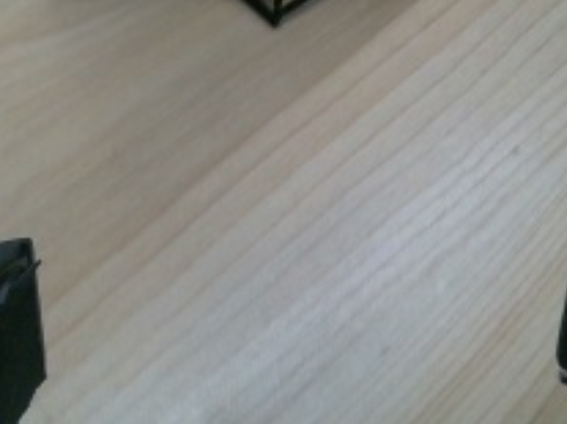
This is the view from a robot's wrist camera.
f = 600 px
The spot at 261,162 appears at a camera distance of 20.3 cm.
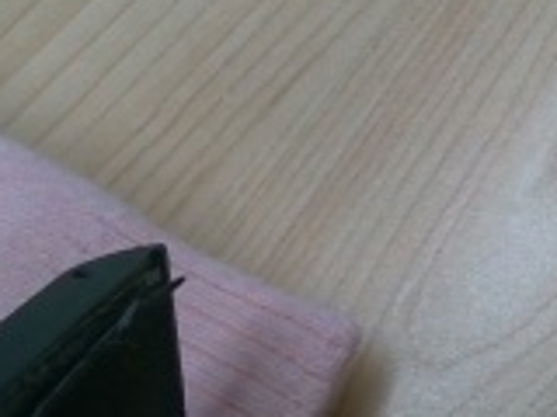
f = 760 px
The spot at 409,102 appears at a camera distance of 14.7 cm.
